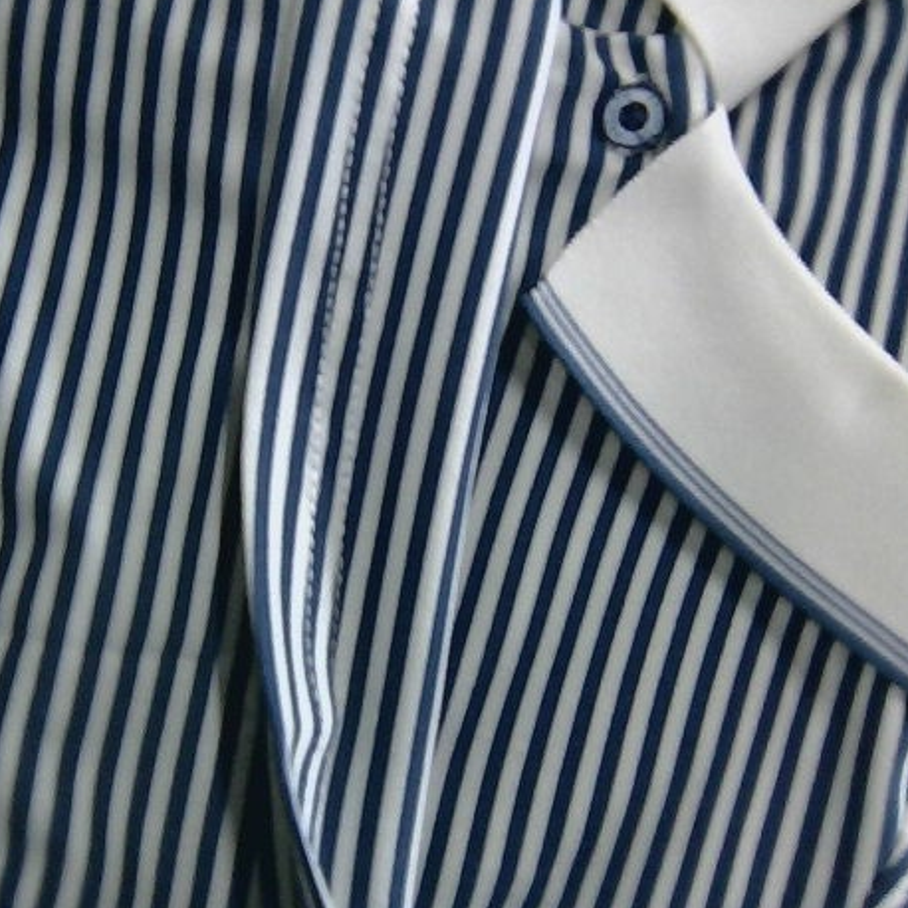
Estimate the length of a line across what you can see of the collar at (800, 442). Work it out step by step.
True size ≈ 4.1 cm
Edges: (704, 517), (899, 367)
Size in pixels = sqrt((899 - 704)^2 + (517 - 367)^2) = 246 px
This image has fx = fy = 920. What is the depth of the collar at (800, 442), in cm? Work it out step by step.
Depth = focal length * true size / size in pixels = 920 * 4.1 / 246 = 15.3 cm
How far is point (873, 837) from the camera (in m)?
0.151
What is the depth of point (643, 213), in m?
0.158
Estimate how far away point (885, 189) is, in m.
0.164
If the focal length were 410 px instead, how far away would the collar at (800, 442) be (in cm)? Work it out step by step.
Depth = focal length * true size / size in pixels = 410 * 4.1 / 246 = 6.8 cm
